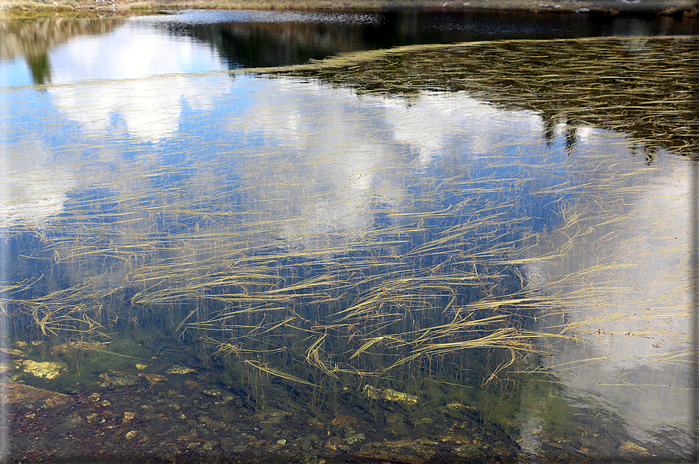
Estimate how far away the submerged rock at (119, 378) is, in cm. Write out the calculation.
Edges: (99, 377), (134, 378)
Real size ≈ 20.9 cm
Size in pixels = √((134 - 99)² + (378 - 377)²) = 35 px
Focal length ≈ 400 px
Depth = focal length × real size / size in pixels = 400 × 20.9 / 35 = 238.9 cm
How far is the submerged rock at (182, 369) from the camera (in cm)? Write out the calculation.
Edges: (167, 369), (194, 370)
Real size ≈ 17.0 cm
Size in pixels = √((194 - 167)² + (370 - 369)²) = 27 px
Depth = focal length × real size / size in pixels = 400 × 17.0 / 27 = 251.9 cm
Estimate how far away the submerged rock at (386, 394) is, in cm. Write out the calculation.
Edges: (362, 390), (417, 400)
Real size ≈ 31.7 cm
Size in pixels = √((417 - 362)² + (400 - 390)²) = 56 px
Depth = focal length × real size / size in pixels = 400 × 31.7 / 56 = 226.4 cm
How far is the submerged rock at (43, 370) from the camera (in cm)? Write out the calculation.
Edges: (22, 365), (65, 370)
Real size ≈ 26.6 cm
Size in pixels = √((65 - 22)² + (370 - 365)²) = 43 px
Depth = focal length × real size / size in pixels = 400 × 26.6 / 43 = 247.4 cm
